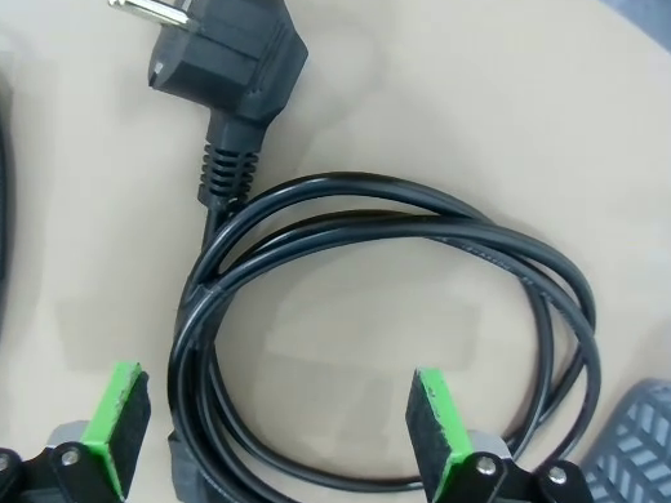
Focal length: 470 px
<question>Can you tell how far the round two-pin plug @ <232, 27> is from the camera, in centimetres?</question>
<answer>10.2</answer>
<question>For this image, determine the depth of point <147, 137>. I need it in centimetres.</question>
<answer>13.4</answer>
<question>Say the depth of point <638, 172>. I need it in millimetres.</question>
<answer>160</answer>
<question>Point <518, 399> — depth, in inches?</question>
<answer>7.2</answer>
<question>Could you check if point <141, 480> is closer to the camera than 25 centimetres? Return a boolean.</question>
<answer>true</answer>
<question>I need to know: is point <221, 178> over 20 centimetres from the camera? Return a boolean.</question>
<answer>false</answer>
